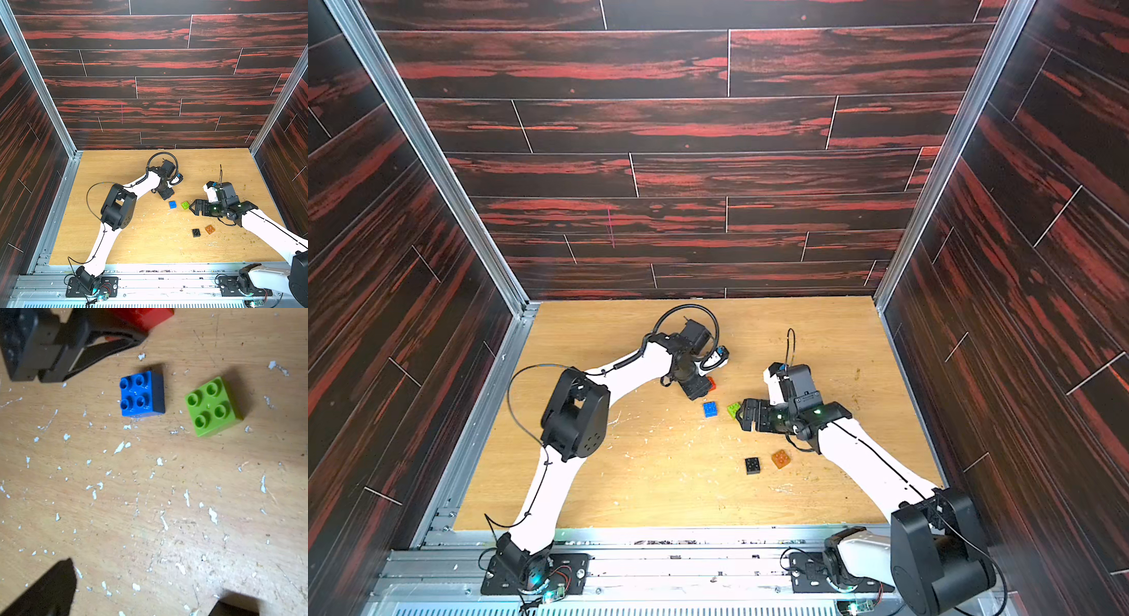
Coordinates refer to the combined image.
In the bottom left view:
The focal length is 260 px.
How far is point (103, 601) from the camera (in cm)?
23.9
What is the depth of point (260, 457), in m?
0.186
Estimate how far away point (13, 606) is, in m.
0.074
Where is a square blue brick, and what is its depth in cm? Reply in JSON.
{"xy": [141, 395], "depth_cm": 20.8}
